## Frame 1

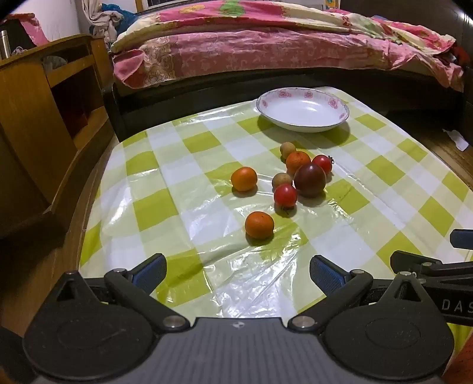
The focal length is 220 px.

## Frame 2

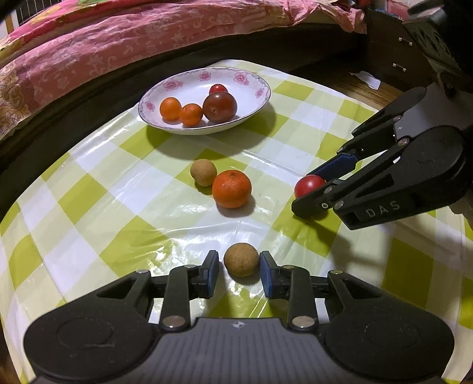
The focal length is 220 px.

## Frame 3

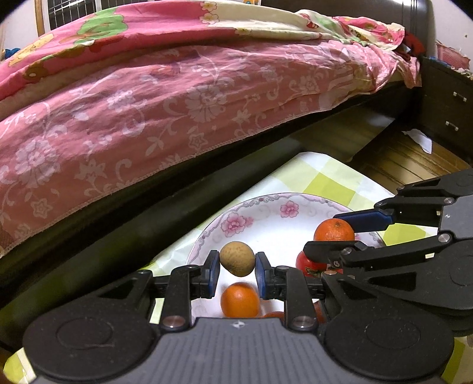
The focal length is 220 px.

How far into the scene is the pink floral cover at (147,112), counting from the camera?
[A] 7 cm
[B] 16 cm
B

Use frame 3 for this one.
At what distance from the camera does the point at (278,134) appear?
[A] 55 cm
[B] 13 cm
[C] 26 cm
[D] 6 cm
C

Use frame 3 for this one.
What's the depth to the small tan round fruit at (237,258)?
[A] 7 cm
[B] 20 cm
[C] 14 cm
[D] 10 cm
C

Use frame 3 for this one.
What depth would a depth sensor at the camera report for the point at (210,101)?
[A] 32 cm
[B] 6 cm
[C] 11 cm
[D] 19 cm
D

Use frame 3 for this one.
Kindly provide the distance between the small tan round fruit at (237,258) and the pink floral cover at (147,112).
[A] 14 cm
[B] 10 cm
A

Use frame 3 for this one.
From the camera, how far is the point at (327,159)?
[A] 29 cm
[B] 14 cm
A

